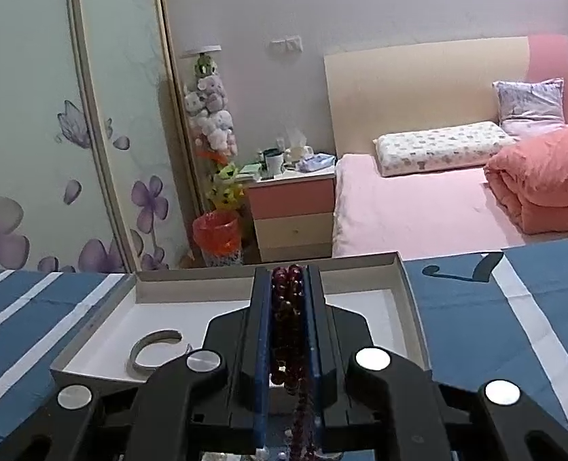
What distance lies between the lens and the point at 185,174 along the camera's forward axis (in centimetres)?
243.6

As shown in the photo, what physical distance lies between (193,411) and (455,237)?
1251 millimetres

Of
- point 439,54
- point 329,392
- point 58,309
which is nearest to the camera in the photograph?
point 329,392

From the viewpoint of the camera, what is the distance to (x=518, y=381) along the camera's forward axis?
280 millimetres

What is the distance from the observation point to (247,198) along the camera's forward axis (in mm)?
2275

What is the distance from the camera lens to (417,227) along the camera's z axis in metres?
1.318

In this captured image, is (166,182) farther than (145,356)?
Yes

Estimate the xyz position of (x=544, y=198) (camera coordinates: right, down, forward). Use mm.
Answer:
(738, -68, 1025)

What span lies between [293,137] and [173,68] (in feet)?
2.685

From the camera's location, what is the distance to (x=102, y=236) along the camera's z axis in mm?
1628

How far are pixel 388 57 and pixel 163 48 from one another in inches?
50.46

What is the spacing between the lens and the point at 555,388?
25.7cm

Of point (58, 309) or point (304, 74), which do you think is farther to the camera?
point (304, 74)

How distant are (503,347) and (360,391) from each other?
1.024 feet

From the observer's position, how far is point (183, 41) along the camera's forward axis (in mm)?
2224

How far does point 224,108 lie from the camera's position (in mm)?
2186

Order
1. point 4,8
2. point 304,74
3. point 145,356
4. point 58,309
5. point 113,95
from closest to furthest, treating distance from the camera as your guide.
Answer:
point 145,356, point 58,309, point 4,8, point 113,95, point 304,74

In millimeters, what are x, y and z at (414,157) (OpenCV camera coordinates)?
(582, -316, 1781)

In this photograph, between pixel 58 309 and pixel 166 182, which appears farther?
pixel 166 182

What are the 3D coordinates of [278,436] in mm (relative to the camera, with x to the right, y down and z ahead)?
(-4, 154, 286)

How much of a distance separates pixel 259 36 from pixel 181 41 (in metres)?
0.475

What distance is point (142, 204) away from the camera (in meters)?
1.918

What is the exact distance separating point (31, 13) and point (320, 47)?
4.925ft
